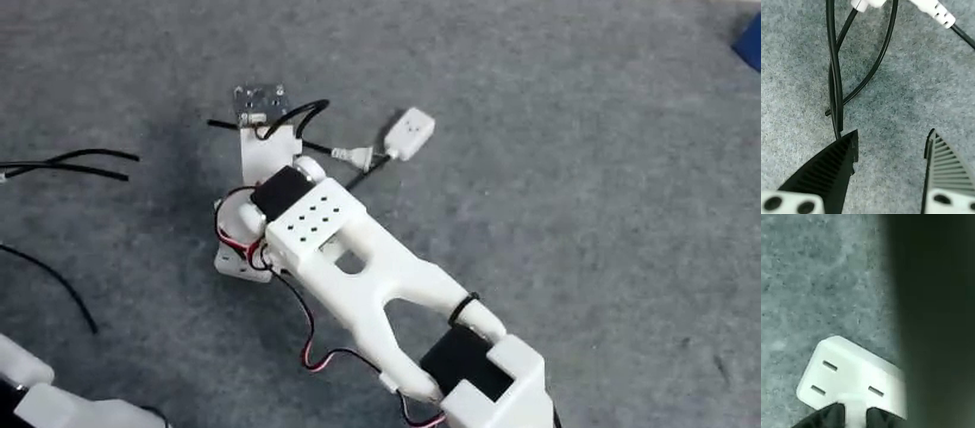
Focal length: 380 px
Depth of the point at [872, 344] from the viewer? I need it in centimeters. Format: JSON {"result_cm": 17}
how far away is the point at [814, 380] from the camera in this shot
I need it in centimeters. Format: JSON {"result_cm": 18}
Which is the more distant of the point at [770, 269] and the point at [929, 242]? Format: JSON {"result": "point at [770, 269]"}
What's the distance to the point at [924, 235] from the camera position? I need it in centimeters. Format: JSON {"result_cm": 15}
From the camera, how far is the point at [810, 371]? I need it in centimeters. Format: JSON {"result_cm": 18}
